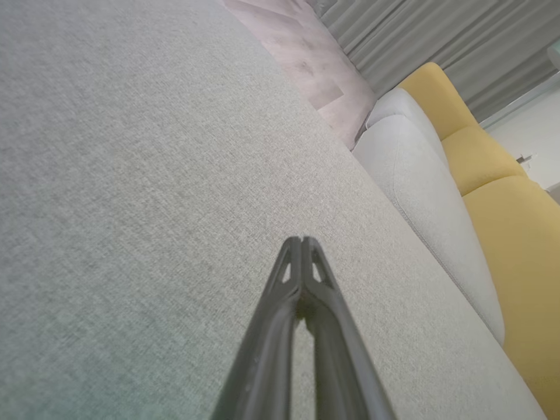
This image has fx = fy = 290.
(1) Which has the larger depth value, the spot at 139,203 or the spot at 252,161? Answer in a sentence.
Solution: Of the two, the spot at 139,203 and the spot at 252,161, the farther is the spot at 252,161.
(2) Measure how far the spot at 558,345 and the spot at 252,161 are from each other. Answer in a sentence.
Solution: The vector from the spot at 558,345 to the spot at 252,161 has a length of 91.4 cm.
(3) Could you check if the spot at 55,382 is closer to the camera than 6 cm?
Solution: No
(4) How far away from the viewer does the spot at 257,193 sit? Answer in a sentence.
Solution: The z-distance from the camera to the spot at 257,193 is 20.3 cm.
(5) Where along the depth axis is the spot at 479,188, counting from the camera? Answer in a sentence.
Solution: The camera depth at the spot at 479,188 is 146.9 cm.
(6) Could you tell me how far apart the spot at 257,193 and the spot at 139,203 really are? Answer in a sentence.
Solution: Measured point to point, the spot at 257,193 and the spot at 139,203 are 7.9 cm apart.
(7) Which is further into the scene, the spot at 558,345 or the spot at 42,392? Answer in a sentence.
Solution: Between the spot at 558,345 and the spot at 42,392, the object deeper in the scene is the spot at 558,345.
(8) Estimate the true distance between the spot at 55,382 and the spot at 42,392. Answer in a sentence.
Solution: The distance of the spot at 55,382 from the spot at 42,392 is about 0.4 cm.
